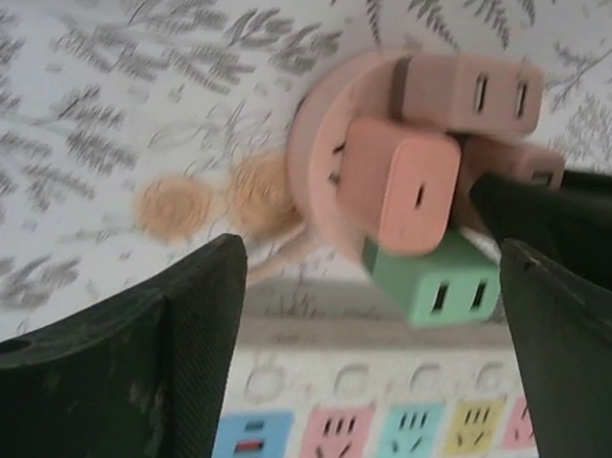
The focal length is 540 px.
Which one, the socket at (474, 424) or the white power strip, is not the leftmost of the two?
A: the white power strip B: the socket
B: the socket

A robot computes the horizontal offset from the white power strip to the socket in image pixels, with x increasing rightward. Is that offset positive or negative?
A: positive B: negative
A: positive

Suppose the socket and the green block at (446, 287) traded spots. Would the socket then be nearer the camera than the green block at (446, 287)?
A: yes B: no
A: yes

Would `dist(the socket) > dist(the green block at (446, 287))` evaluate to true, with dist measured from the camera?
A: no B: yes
B: yes

